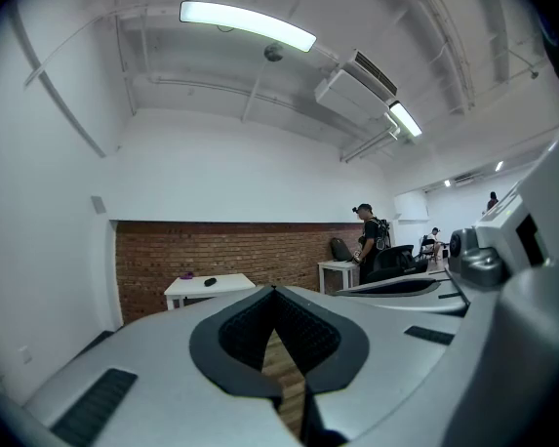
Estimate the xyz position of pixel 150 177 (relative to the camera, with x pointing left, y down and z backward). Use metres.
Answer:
(1.560, -0.546, -1.380)

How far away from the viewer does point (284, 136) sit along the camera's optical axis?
2.395 m

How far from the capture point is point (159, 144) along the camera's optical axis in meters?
1.445

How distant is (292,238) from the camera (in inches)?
91.66

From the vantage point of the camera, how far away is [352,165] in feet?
10.600

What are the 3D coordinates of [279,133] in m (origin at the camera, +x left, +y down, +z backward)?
(-0.011, -1.604, -2.356)

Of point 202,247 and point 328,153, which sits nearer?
point 202,247

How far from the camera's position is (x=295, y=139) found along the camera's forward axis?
2.498 meters

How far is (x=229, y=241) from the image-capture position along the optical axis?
1890mm

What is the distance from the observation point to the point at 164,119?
1.481 metres

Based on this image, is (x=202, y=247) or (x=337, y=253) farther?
(x=337, y=253)

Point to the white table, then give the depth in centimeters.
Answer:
(226, 285), 134.6 centimeters

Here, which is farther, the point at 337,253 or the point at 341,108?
the point at 337,253

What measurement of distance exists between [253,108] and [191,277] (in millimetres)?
2537

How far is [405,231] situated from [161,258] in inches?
234.12

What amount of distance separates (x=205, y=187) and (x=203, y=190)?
46mm

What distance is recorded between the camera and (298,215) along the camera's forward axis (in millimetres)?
2265

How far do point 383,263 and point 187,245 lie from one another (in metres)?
1.975
